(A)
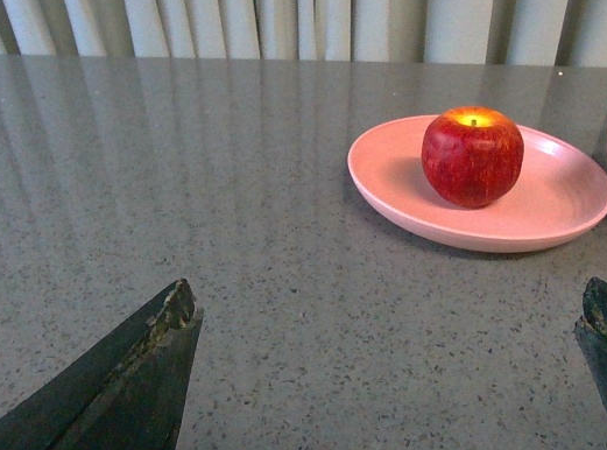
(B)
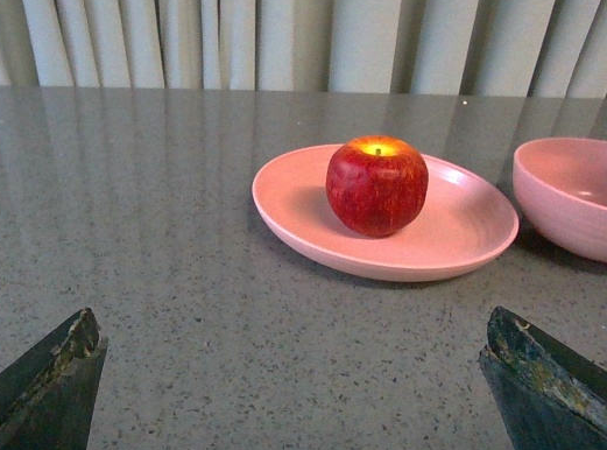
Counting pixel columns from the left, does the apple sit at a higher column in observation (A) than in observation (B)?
Yes.
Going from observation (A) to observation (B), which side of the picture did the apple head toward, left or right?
Left.
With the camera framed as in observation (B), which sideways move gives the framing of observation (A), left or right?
Left.
